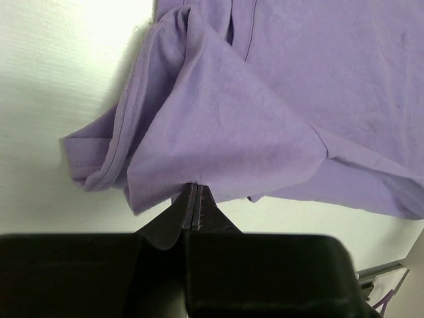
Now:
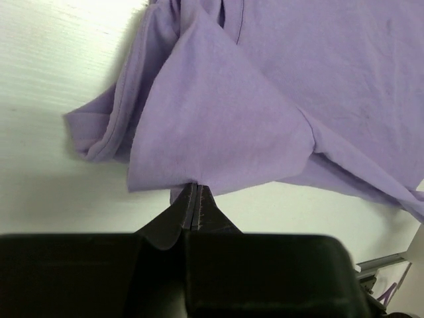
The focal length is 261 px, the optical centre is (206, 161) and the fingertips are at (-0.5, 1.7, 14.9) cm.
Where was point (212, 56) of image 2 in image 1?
[218, 74]
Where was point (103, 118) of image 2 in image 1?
[101, 143]
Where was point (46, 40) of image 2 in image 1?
[41, 63]
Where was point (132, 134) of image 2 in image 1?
[132, 157]
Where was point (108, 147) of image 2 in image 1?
[108, 177]
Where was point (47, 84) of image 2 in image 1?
[42, 108]
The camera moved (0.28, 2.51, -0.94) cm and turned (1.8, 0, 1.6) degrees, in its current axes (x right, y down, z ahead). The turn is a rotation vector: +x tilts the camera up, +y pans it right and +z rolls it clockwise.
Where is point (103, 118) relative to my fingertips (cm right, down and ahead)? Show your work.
In image 1: (101, 143)
Lens distortion: small
Without the rotation = (101, 143) rotated by (-1.8, 0, -1.6) degrees = (101, 154)
Shift in y = 154 - 118 = 36 px
Pixels from centre = 154 - 161 = -7 px
Depth = (focal length × move down - pixels from centre × move ahead) / shift = (261 × 2.51 - (-7) × (-0.94)) / 36 = (655.11 - 6.58) / 36 = 648.53 / 36 = 18.0 cm
Right of the camera = (x - centre x) × depth / focal length = (103 - 206) × 18.0 / 261 = -7.1 cm
Down from the camera = (y - centre y) × depth / focal length = (118 - 161) × 18.0 / 261 = -3.0 cm
Offset = (right, down, depth) - fingertips = (-7.1, -3.0, 18.0) - (-0.5, 1.7, 14.9) = (-6.6, -4.7, 3.1) cm
Between the fingers? no
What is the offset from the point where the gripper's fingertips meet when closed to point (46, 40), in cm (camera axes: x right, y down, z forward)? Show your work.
In image 1: (41, 63)
Lens distortion: small
Without the rotation = (41, 63) rotated by (-1.8, 0, -1.6) degrees = (40, 77)
Shift in y = 77 - 40 = 37 px
Pixels from centre = 77 - 161 = -84 px
Depth = (focal length × move down - pixels from centre × move ahead) / shift = (261 × 2.51 - (-84) × (-0.94)) / 37 = (655.11 - 78.96) / 37 = 576.15 / 37 = 15.6 cm
Right of the camera ≈ -9.8 cm
Down from the camera ≈ -7.3 cm
Offset = (right, down, depth) - fingertips = (-9.8, -7.3, 15.6) - (-0.5, 1.7, 14.9) = (-9.3, -9.0, 0.7) cm
Between the fingers? no
